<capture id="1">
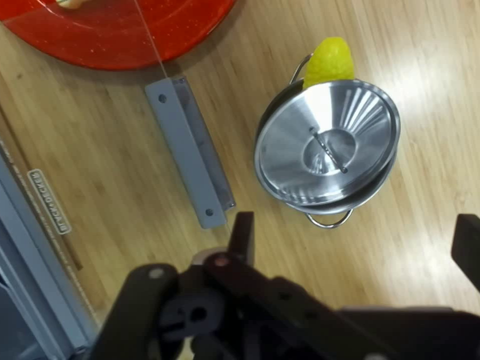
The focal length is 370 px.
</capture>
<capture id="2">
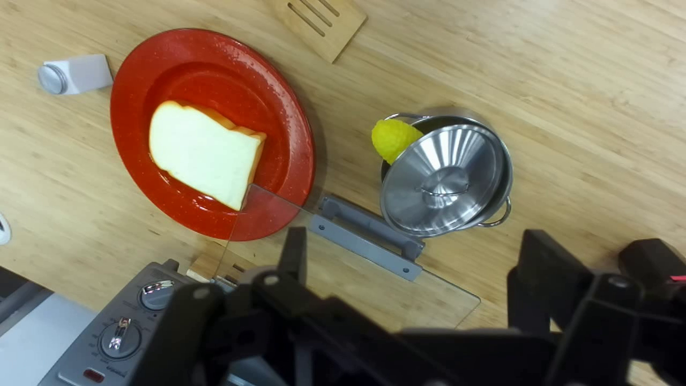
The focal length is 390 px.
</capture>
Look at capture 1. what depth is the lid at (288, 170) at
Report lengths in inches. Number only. 11.7
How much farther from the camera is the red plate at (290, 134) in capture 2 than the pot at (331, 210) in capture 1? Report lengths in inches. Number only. 4.4
